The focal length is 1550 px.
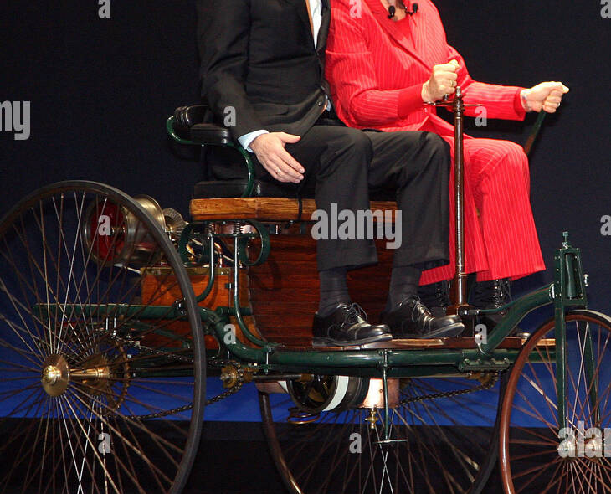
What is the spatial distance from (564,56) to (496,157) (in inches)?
82.0

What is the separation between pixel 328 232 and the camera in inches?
149

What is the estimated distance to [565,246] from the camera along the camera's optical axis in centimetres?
365

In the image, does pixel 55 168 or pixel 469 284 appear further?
pixel 55 168

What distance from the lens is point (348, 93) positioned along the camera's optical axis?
4.20m

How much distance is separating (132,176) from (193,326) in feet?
9.31

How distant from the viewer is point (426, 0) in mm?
4414

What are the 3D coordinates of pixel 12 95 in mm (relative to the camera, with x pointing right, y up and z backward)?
(-1226, 631, -6521)

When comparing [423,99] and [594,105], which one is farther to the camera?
[594,105]

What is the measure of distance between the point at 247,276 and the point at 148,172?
8.28 ft

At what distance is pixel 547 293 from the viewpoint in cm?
363

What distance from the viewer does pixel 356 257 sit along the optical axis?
3760 mm

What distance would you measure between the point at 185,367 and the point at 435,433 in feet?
6.63

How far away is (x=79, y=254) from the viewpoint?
21.4ft

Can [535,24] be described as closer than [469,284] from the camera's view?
No

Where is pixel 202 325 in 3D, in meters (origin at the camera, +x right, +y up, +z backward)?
(-0.26, -0.20, -3.95)

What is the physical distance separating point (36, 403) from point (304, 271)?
2.82 ft

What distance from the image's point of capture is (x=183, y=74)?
6.40 metres

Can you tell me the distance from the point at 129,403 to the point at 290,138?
3.22m

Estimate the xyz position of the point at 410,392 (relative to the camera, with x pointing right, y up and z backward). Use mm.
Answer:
(329, -455, -4830)

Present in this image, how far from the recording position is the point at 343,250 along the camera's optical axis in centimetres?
376
